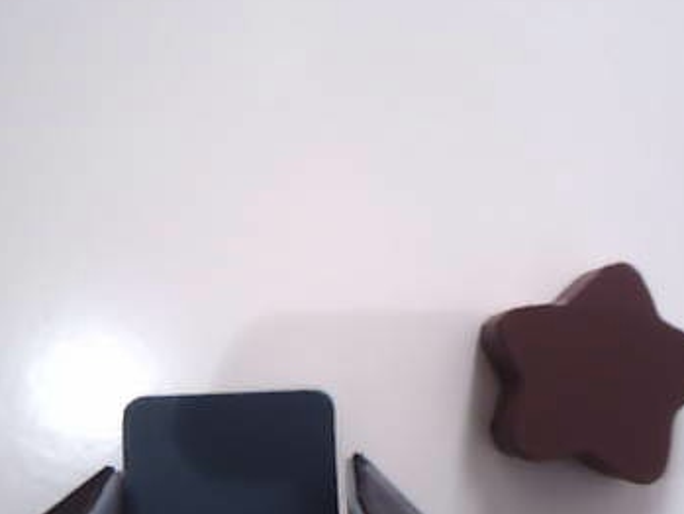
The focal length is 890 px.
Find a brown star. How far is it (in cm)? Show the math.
Pixel: (600, 371)
Opposite edges: (575, 464), (617, 263)
Apparent span = √((617 - 575)² + (464 - 263)²) = 205 px
Real span ≈ 3.1 cm
Depth = focal length × real span / apparent span = 890 × 3.1 / 205 = 13.5 cm
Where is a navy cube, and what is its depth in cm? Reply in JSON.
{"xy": [232, 499], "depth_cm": 12.8}
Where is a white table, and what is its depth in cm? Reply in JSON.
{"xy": [432, 114], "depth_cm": 14.5}
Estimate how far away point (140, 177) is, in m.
0.147
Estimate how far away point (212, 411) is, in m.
0.129
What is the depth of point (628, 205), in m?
0.143
